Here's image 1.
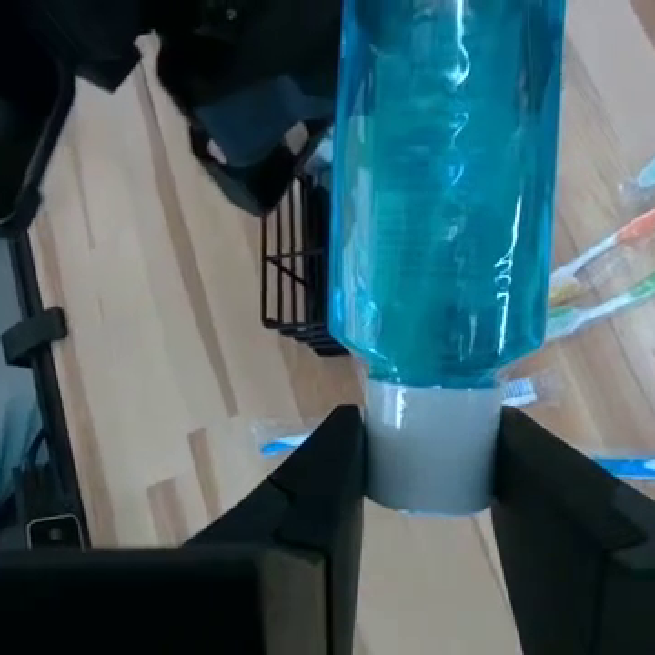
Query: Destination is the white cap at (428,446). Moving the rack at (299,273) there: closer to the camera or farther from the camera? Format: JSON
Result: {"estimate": "closer"}
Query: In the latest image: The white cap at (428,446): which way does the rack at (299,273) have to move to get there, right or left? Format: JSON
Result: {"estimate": "right"}
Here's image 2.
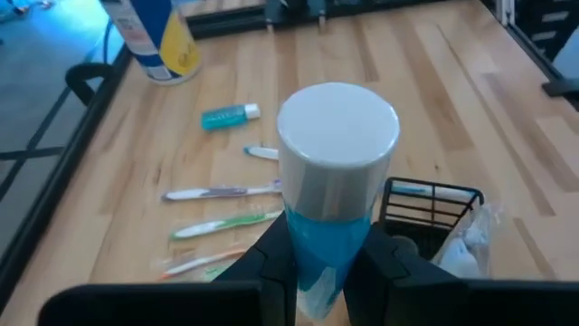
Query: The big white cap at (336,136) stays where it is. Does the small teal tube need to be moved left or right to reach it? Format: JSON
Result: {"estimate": "right"}
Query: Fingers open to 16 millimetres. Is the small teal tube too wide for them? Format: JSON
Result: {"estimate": true}
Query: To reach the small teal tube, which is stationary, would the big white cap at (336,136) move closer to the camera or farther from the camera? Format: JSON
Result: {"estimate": "farther"}
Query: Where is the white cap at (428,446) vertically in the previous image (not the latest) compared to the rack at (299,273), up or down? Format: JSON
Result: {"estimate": "down"}
